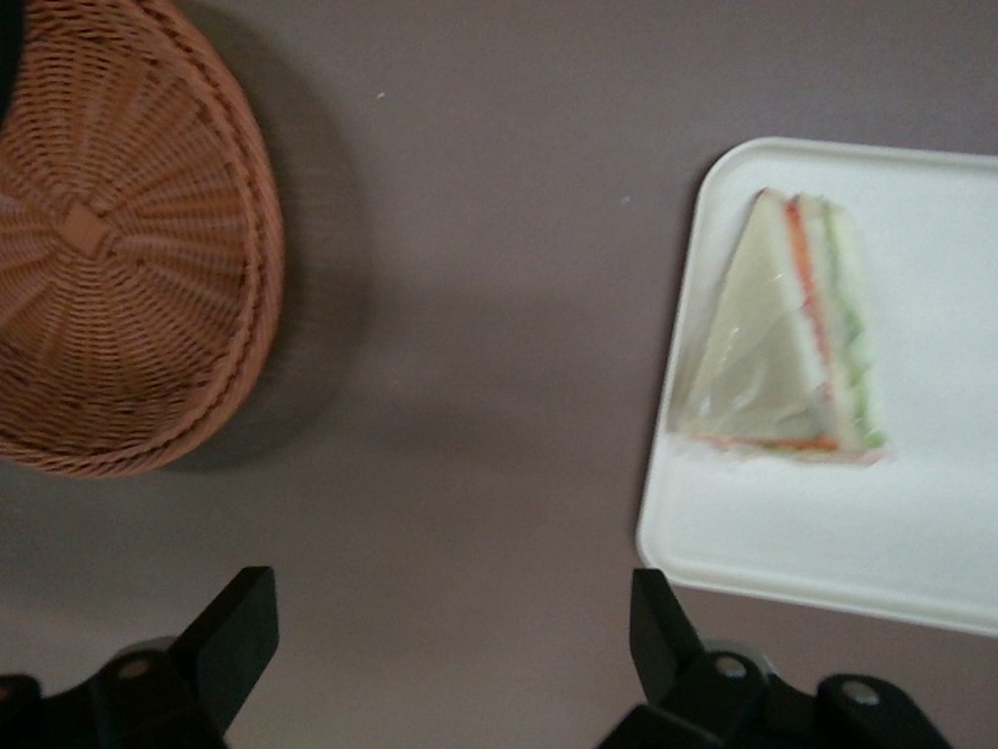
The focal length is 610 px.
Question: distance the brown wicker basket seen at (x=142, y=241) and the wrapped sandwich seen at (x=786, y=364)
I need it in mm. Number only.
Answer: 383

